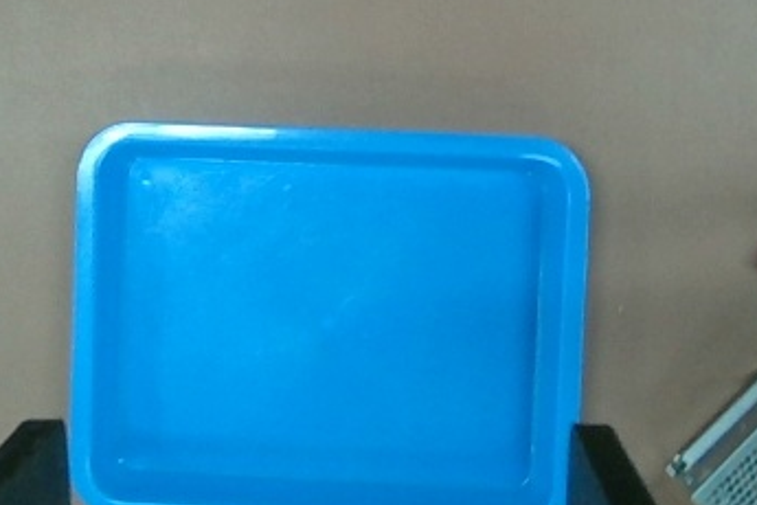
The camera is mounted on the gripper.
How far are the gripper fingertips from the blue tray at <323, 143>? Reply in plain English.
Around 39.7 cm to the blue tray at <323, 143>.

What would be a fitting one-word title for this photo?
Tray

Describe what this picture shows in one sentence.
An empty blue tray lies on a plain brownish-grey surface, with dark gripper fingers at the bottom and part of a grey-green object with a grid of holes at the lower right.

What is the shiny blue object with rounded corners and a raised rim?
It is an empty tray.

